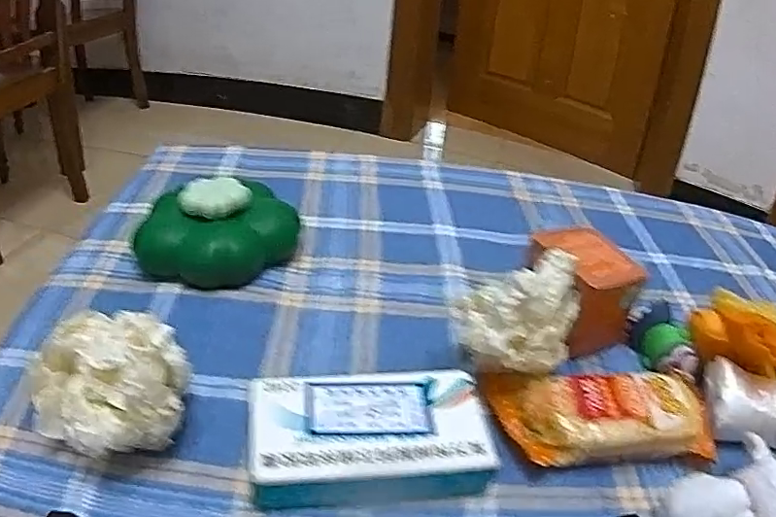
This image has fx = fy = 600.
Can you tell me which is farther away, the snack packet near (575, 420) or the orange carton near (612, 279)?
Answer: The orange carton.
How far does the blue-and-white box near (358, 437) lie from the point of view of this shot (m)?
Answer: 0.217 m.
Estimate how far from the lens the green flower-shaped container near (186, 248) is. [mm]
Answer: 302 mm.
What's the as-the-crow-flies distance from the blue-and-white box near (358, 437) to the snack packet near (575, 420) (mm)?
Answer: 89 mm.
